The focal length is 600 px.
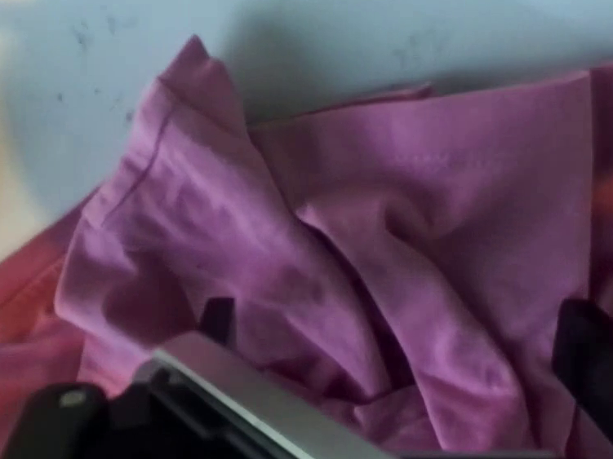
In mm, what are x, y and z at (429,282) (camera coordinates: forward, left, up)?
(146, -30, -13)

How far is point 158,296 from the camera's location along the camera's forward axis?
0.157 m

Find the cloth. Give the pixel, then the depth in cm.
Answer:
(446, 125), 13.9 cm

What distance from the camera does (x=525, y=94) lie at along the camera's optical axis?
0.135 m

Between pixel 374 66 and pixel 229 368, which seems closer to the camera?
pixel 229 368

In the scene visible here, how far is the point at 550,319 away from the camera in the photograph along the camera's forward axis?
15.3 centimetres

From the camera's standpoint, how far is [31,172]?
16.8 cm

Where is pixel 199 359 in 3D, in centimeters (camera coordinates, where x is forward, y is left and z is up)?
(11.2, 2.0, -2.5)

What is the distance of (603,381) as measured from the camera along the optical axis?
0.142 metres

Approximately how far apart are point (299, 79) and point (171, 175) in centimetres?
4.0

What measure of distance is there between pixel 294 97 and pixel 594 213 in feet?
0.261

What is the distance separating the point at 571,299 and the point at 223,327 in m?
0.086

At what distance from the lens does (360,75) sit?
0.484 ft

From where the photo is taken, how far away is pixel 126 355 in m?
0.159

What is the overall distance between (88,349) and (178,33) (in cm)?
9.3

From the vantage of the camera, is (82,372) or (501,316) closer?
(501,316)

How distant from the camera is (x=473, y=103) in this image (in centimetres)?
13.6

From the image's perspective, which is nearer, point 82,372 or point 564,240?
point 564,240
